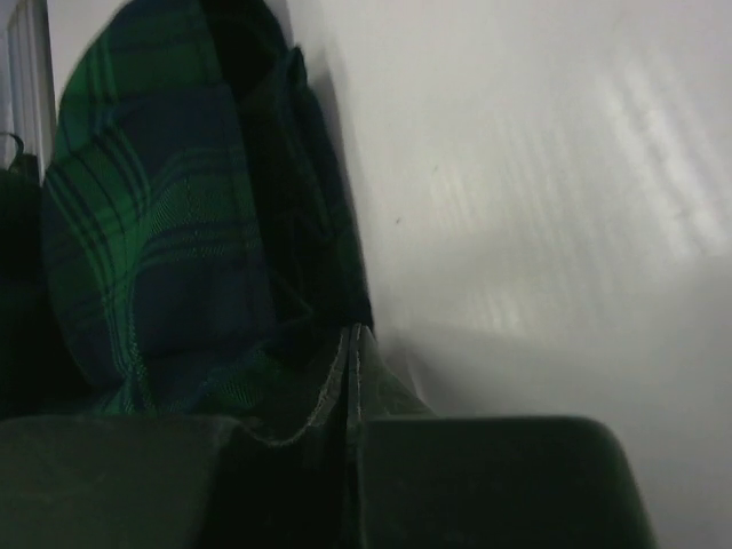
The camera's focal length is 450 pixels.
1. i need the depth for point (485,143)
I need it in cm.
14.7 cm.
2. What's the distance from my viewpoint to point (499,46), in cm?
14.5 cm.
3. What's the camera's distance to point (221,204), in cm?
16.2 cm.
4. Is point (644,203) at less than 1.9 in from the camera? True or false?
False.
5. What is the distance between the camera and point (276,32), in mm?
209 mm.
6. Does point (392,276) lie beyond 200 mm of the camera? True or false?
False.
